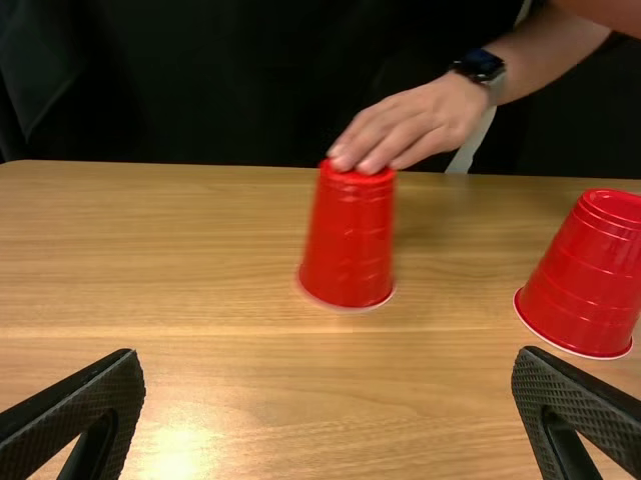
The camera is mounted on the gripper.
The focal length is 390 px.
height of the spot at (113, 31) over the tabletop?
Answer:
Its height is 6.9 inches.
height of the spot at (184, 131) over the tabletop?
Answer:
It's 1.4 inches up.
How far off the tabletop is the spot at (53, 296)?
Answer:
Its height is 0.0 inches.
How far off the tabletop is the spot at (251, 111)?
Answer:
Its height is 2.8 inches.
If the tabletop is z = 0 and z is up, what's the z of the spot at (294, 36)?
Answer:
It's 7.2 inches up.
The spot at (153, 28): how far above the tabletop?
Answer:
Its height is 7.1 inches.
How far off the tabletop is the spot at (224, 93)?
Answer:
Its height is 3.8 inches.
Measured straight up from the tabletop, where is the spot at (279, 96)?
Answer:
It's 3.8 inches up.
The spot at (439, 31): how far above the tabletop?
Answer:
It's 8.0 inches up.
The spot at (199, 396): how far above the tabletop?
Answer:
Its height is 0.0 inches.
